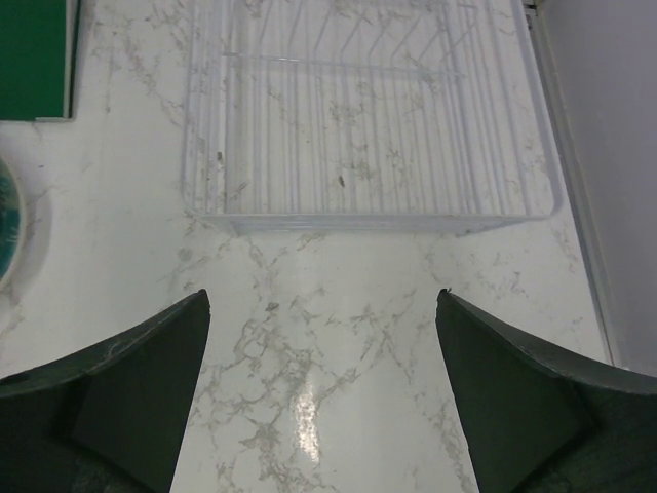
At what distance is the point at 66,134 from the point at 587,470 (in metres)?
0.464

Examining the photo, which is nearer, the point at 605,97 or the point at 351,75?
the point at 351,75

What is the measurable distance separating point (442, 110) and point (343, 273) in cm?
23.8

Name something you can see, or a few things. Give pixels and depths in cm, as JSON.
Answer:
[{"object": "glossy bench", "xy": [309, 425], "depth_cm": 35.9}]

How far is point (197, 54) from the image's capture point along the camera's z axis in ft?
1.439

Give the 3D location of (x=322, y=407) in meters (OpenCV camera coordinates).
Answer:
(-0.003, 0.146, 0.365)

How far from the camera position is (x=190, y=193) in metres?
0.396

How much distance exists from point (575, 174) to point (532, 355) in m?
0.489

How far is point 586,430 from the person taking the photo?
0.064 metres

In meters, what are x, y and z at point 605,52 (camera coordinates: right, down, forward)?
(0.353, -0.246, 0.504)

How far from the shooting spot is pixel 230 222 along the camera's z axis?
15.43 inches

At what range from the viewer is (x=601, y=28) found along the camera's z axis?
1.671ft

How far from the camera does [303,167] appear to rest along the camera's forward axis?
16.71 inches

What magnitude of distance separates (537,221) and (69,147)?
0.503 m

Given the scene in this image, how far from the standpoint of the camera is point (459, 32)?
0.516 meters

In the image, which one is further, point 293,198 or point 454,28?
point 454,28

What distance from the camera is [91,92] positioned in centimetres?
40.5
